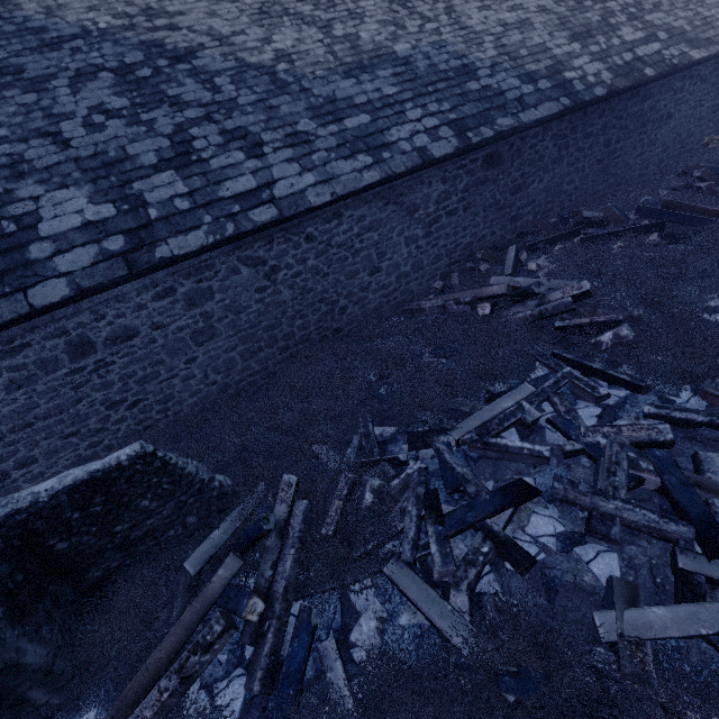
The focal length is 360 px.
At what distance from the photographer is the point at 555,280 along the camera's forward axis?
6.79 meters

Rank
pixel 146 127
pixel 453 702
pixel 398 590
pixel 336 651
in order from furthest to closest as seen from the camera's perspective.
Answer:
pixel 146 127 > pixel 398 590 > pixel 336 651 > pixel 453 702

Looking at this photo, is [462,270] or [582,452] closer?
[582,452]

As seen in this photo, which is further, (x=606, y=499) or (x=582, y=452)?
(x=582, y=452)

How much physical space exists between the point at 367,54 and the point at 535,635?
9.57 m

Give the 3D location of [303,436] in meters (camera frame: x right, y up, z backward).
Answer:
(-0.81, -1.12, -5.23)

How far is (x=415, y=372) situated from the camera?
577cm

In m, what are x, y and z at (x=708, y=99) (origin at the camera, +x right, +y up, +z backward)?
(10.60, 7.90, -10.92)

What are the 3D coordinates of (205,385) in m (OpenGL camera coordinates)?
(-2.73, -0.47, -6.36)

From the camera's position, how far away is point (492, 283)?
23.4 feet

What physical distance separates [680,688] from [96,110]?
9411mm

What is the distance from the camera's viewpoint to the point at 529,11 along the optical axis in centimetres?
890

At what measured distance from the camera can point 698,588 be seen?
9.50ft

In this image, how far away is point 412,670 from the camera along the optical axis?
2967mm

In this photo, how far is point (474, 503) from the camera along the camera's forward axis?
3.87 metres

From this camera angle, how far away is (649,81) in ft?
29.5

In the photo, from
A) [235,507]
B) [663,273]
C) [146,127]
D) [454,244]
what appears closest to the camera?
[235,507]

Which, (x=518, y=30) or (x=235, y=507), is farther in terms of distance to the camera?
(x=518, y=30)

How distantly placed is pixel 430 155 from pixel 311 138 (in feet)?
7.22

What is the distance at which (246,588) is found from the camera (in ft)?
12.7

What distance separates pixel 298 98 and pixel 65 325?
215 inches

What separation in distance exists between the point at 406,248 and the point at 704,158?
1017cm

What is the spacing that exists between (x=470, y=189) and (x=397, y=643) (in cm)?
786
